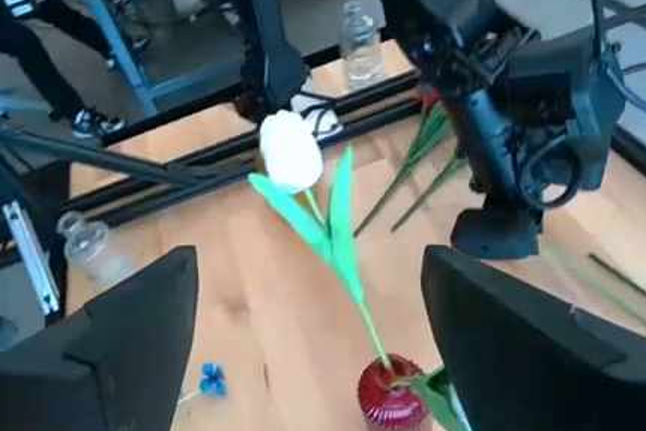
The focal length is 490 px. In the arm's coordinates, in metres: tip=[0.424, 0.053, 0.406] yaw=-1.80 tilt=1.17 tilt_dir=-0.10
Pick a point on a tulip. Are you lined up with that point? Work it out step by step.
Tulip: pixel (292, 152)
Going straight down, the gripper lands: below the picture
Offset right in the picture ≈ -0.021 m
Offset up in the picture ≈ 0.147 m
Picture right, in the arm's axes = (cos(yaw), sin(yaw)) = (cos(-1.80), sin(-1.80)) = (-0.227, -0.974)
Picture up, in the arm's axes = (-sin(yaw), cos(yaw)) = (0.974, -0.227)
Move = offset right × picture right + offset up × picture up = -0.021 × (-0.227, -0.974) + 0.147 × (0.974, -0.227) = (0.148, -0.013) m
Target = tip + move = (0.424, 0.053) + (0.148, -0.013) = (0.572, 0.040) m
Length of the move = √(0.148² + (-0.013)²) = 0.149 m
Lined up (within 0.02 m)? 0.149 ≥ 0.02, so no
